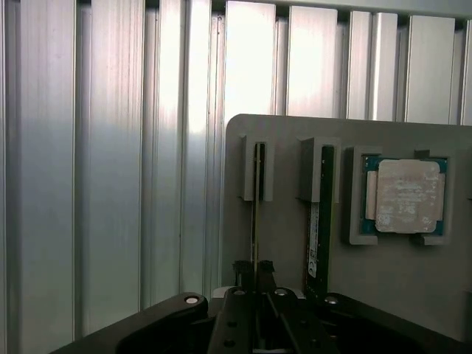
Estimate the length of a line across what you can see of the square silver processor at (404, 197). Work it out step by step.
True size ≈ 4.4 cm
Opposite edges: (402, 233), (407, 159)
Apparent size = √((407 - 402)² + (233 - 159)²) = 74 px
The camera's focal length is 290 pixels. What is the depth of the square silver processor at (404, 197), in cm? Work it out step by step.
Distance = focal length · true size / apparent size = 290 · 4.4 / 74 = 17.2 cm
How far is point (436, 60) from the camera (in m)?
0.189
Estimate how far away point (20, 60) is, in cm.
17.0
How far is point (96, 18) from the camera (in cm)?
17.3
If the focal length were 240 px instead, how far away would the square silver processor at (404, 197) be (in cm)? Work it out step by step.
Distance = focal length · true size / apparent size = 240 · 4.4 / 74 = 14.3 cm
